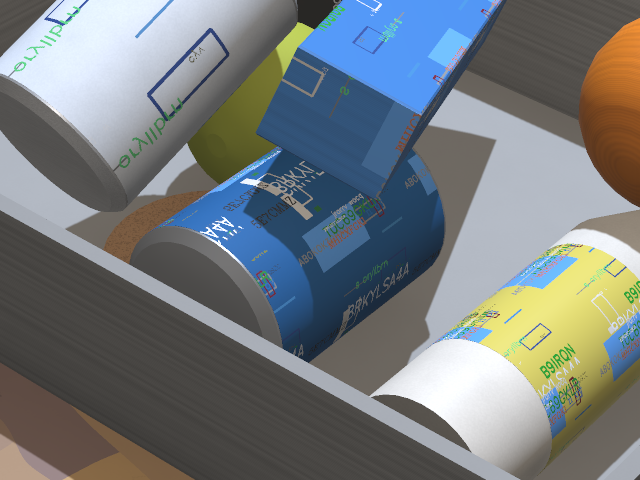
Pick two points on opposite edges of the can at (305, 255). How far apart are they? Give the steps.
Actual span ≈ 7.3 cm
Edge pixels: (246, 167), (353, 327)
Span in pixels = sqrt((353 - 246)^2 + (327 - 167)^2) = 192 px
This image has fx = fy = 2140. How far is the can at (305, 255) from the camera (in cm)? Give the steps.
Distance from the camera = focal length * actual span / span in pixels = 2140 * 7.3 / 192 = 81.4 cm
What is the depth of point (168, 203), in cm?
90.3
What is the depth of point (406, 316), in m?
0.857
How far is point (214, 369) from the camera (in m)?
0.742
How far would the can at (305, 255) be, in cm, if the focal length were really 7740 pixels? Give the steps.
Distance from the camera = focal length * actual span / span in pixels = 7740 * 7.3 / 192 = 294.3 cm
